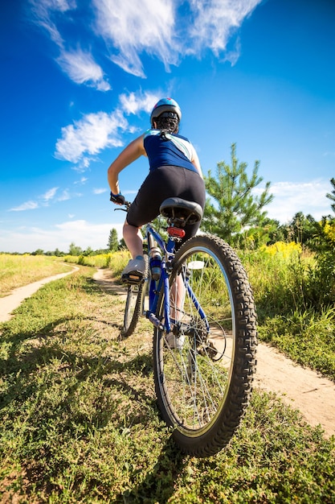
**Question:** How far off is the blue and white helmet at pixel (165, 108) from the black cycling shorts at pixel (165, 190), in meters? No need to be exact. Return JSON.
**Answer:** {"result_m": 0.7}

**Question:** Tell me how wide the blue and white helmet is. I need it in meters. No need to be exact. Return JSON.
**Answer:** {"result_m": 0.2}

**Question:** From where this photo was taken, how far away is the black cycling shorts, in meters? No need to be exact. Return JSON.
**Answer:** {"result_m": 1.6}

